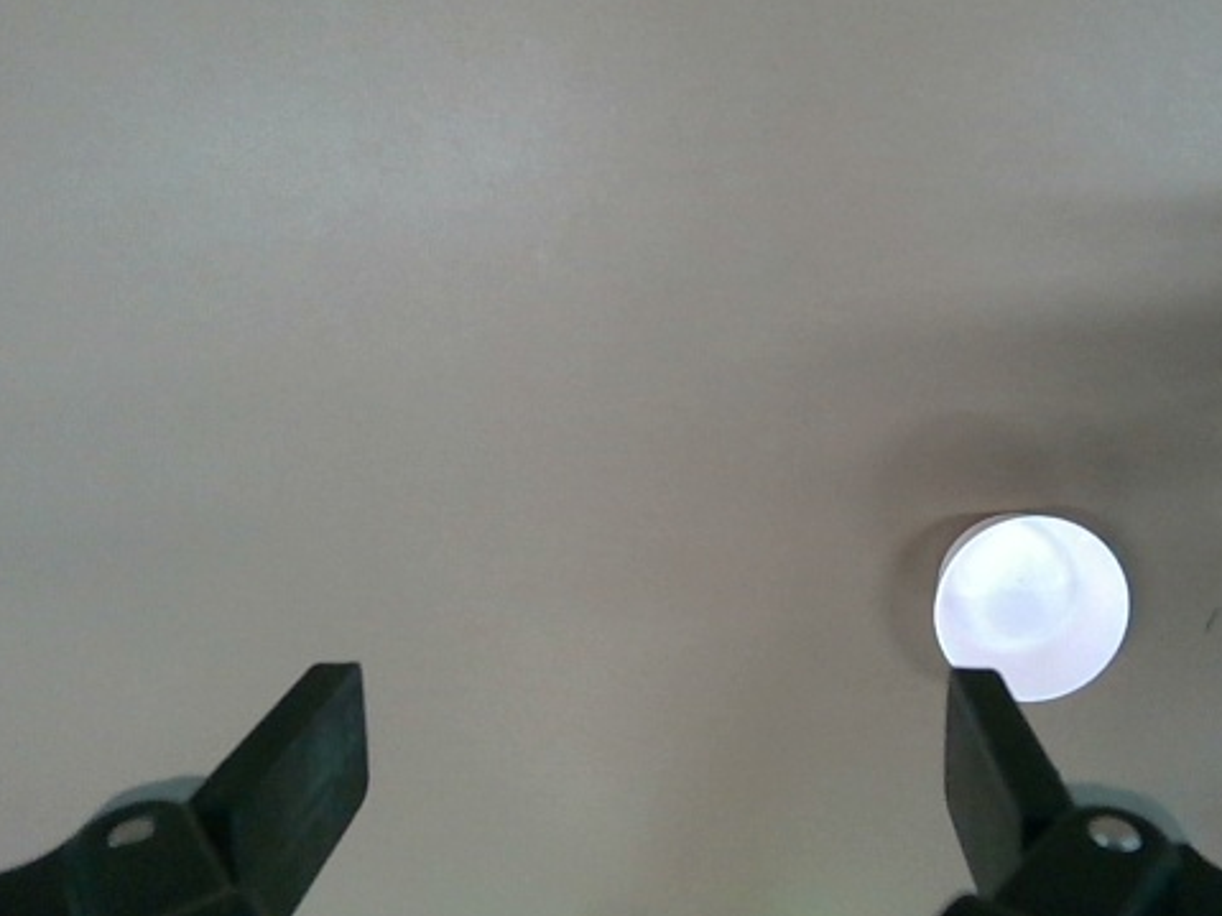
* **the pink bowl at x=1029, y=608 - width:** 12.3 centimetres
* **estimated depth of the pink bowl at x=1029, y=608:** 63.4 centimetres
